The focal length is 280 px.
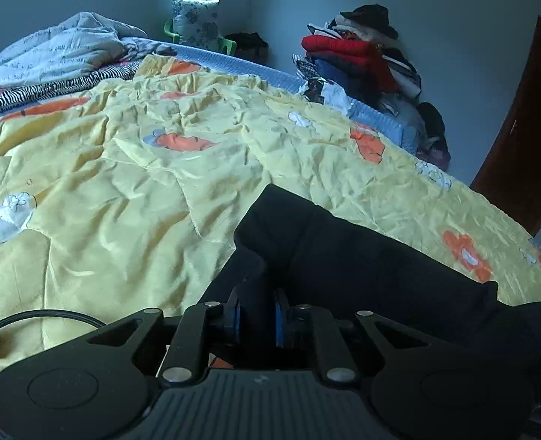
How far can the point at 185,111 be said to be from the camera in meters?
0.41

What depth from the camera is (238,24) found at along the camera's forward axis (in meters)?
2.04

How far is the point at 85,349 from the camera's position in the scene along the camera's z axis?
0.06m

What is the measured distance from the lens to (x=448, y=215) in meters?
0.42

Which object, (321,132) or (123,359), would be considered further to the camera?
(321,132)

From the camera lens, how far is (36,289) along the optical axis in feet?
0.43

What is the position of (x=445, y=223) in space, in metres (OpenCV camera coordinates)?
(0.283, 0.003, 0.394)

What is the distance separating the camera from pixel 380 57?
1.39 meters

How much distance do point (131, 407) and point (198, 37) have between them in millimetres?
2027

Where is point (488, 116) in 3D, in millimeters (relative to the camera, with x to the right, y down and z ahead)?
(1725, -840, 1618)

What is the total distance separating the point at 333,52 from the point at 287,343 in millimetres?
1785

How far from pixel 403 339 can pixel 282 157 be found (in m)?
0.32

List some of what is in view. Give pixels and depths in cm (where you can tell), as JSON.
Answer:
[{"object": "crumpled pale duvet", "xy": [57, 48], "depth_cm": 50.2}, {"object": "black cable", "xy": [40, 314]}, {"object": "zebra-print blanket", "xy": [20, 96]}, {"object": "yellow flowered quilt", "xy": [95, 201], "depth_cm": 20.8}, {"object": "brown door", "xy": [518, 134]}]

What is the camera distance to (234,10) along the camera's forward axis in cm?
191.5

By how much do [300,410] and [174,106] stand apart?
45.6cm

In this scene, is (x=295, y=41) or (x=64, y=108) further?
(x=295, y=41)

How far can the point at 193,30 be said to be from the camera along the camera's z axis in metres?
1.51

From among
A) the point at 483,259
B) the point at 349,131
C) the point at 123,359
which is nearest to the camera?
the point at 123,359
